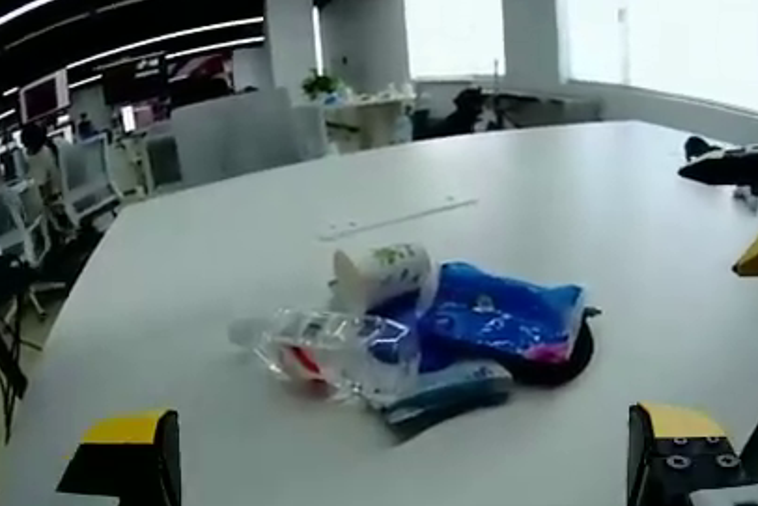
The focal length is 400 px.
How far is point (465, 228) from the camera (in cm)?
59.4
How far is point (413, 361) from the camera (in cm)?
30.3
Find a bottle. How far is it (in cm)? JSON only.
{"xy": [363, 357], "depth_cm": 32.4}
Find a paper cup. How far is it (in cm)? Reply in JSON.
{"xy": [376, 277], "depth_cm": 36.5}
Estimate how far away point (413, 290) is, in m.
0.392
